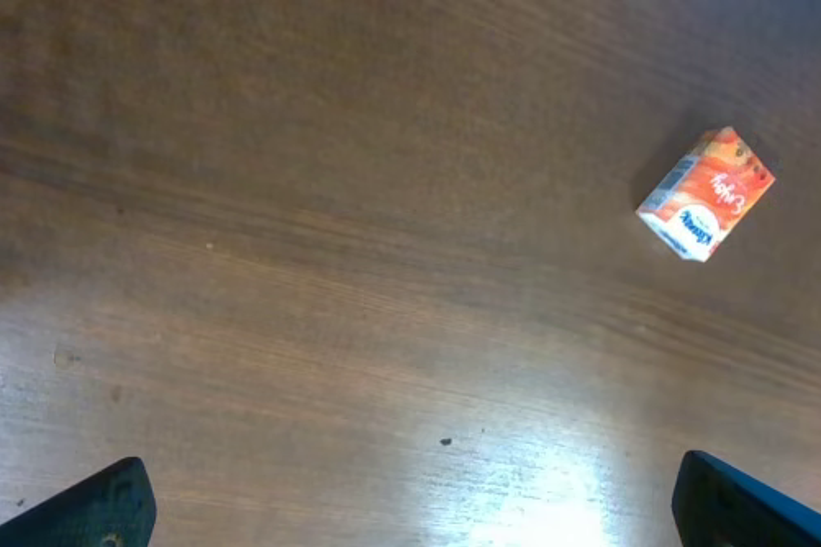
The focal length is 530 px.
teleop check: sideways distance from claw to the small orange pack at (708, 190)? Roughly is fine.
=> Taken left-right from the claw, the small orange pack at (708, 190) is located 7 inches to the right.
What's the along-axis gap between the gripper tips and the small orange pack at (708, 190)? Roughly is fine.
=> The forward offset of the small orange pack at (708, 190) from the gripper's fingertips along the gripper's pointing direction is 11 inches.
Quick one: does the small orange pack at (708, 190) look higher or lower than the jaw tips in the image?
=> In the image, the small orange pack at (708, 190) appears higher than the jaw tips.
